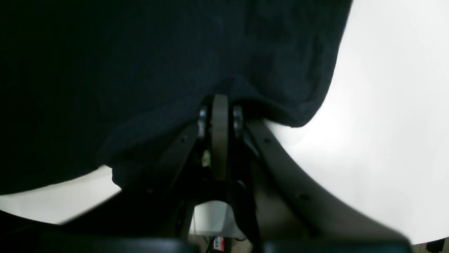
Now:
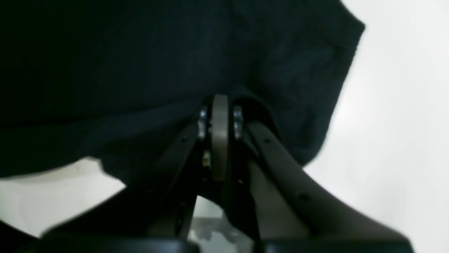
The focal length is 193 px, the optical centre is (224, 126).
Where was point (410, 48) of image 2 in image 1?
out of view
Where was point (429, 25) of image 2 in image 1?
out of view
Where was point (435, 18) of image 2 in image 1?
out of view
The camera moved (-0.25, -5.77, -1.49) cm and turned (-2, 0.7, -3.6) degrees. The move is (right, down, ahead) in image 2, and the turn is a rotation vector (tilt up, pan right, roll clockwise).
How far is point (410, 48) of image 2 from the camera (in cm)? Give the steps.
Match in image 1: out of view, so can't triangulate
Depth by eye ≈ 17.7 cm
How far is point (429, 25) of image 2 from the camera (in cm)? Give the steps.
Match in image 1: out of view, so can't triangulate
Depth by eye ≈ 17.5 cm
